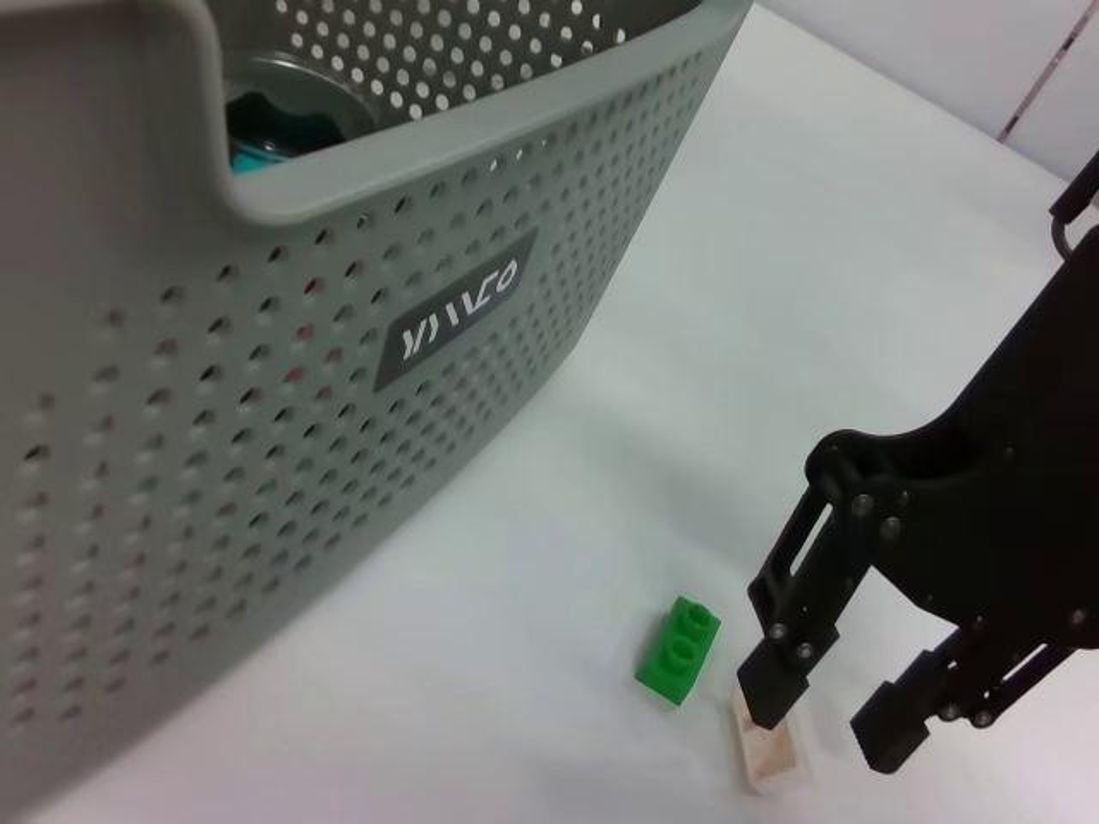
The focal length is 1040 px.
Length of the green block at column 682, row 649? I need it in centimeters. Reply in plain English.
It's 3.1 cm long.
what is distance between the green block at column 682, row 649 and the pale block at column 768, row 752
I need it in centimeters. Reply in plain English.
Roughly 3.7 cm.
